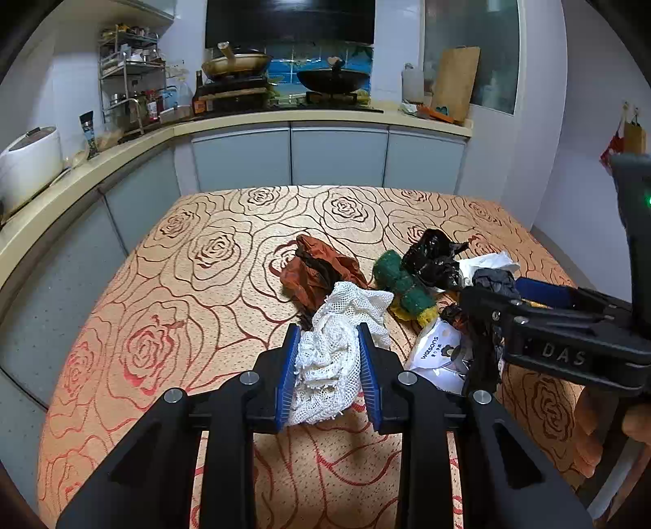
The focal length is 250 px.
Input: As seen in the photo, which lies farther from the camera: the spot at (531, 354) or the spot at (381, 119)?
Output: The spot at (381, 119)
Input: Compared with the spot at (510, 189), is the spot at (132, 237) farther from the camera?
Output: No
Input: depth of the spot at (333, 442)
Output: 13.1cm
Input: what is distance of the spot at (308, 77) to the camera
Output: 80.7cm
